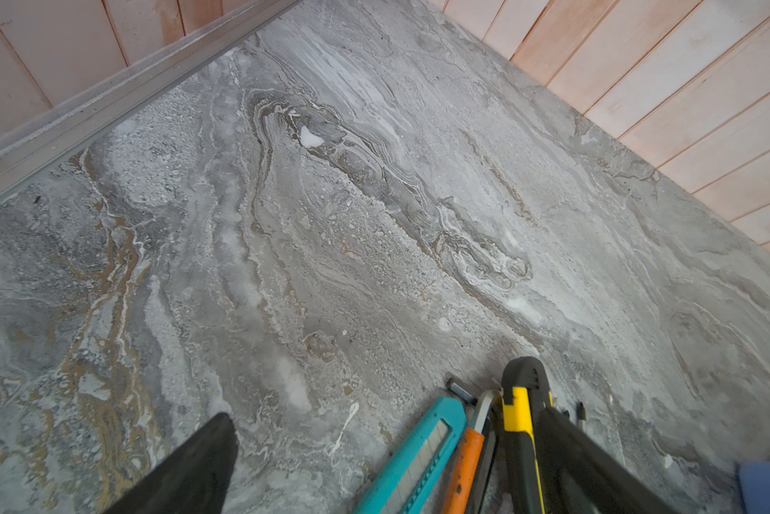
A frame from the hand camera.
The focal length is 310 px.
Q1. What's the remaining forward stroke to the orange-sleeved hex key? Answer in a sentence.
A1. Along the tool axis, the orange-sleeved hex key sits beyond the tool tip by 0.061 m.

Q2. Which way is the orange-sleeved hex key from the fingertips, left or right, and how far? Answer in a sentence.
A2. Measured sideways from the fingers, the position of the orange-sleeved hex key is 0.058 m to the right.

Q3. Looking at the wrist camera feed, what's the up/down separation between the orange-sleeved hex key and the gripper's pointing line? Answer in a sentence.
A3. Viewed through the wrist-mounted camera, the orange-sleeved hex key is displaced vertically from the gripper's boresight by 0.099 m down.

